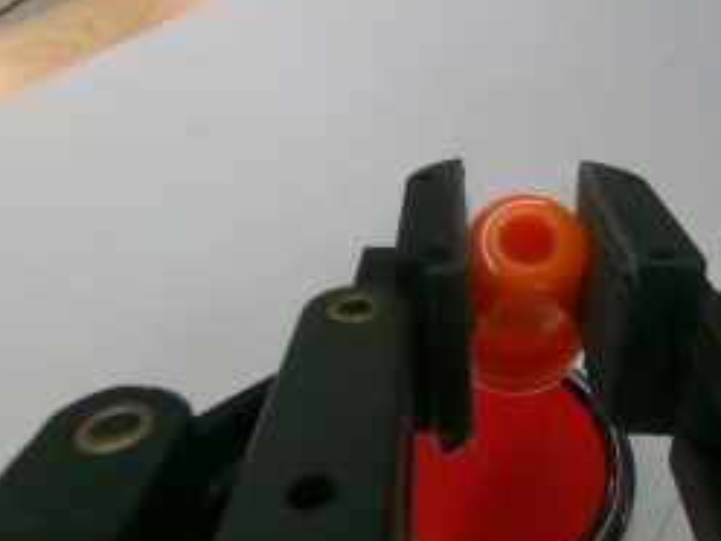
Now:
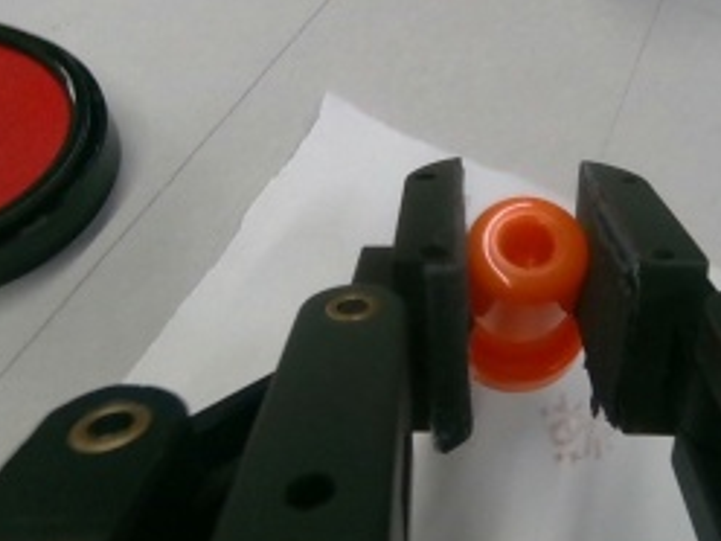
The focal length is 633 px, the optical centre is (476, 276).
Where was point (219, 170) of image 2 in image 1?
hidden
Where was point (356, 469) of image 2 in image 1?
on the gripper
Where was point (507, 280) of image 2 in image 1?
moved
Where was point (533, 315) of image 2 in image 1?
moved
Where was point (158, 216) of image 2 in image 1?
out of view
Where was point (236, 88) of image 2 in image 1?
hidden
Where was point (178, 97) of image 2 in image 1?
hidden
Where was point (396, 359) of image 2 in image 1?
on the gripper
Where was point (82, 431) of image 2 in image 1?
on the gripper
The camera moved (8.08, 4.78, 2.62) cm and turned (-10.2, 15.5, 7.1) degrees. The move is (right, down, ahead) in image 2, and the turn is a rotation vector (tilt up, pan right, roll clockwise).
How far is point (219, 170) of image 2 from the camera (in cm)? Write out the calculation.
Same point in image 1: hidden, so can't triangulate
Depth ≈ 15.1 cm
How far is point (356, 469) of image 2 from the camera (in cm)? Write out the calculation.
Same point in image 1: it moves with the camera, so can't triangulate
Depth ≈ 5.1 cm
